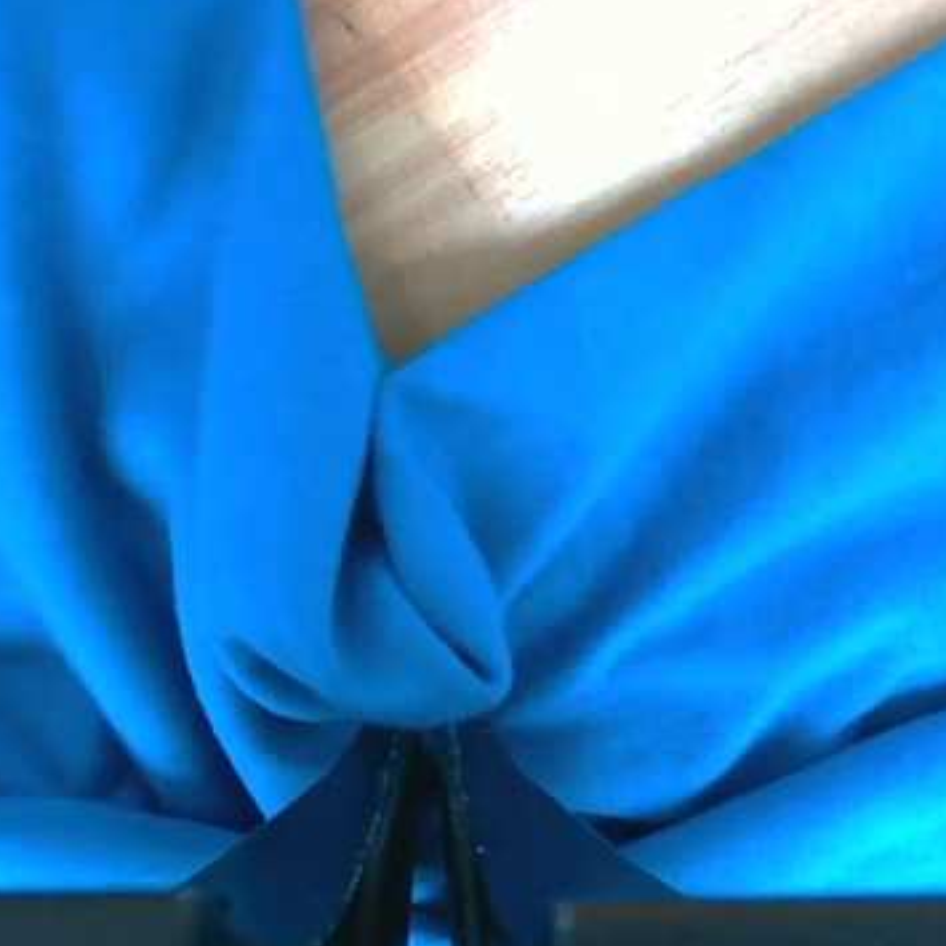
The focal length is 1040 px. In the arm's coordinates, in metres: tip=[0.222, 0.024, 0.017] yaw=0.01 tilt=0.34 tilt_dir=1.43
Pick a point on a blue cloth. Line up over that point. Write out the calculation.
Blue cloth: at (848, 528)
Going straight down, the gripper lands at: (428, 720)
Error right in the image ≈ 0.052 m
Error up in the image ≈ 0.033 m
Image right, in the arm's axes = (cos(yaw), sin(yaw)) = (cos(0.01), sin(0.01)) = (1.000, 0.010)
Image up, in the arm's axes = (-sin(yaw), cos(yaw)) = (-0.010, 1.000)
Move = error right × image right + error up × image up = 0.052 × (1.000, 0.010) + 0.033 × (-0.010, 1.000) = (0.052, 0.034) m
Goal = tip + move = (0.222, 0.024) + (0.052, 0.034) = (0.274, 0.058) m
Length of the move = √(0.052² + 0.034²) = 0.062 m
Lined up to begin with (within 0.02 m)? 0.062 ≥ 0.02, so no
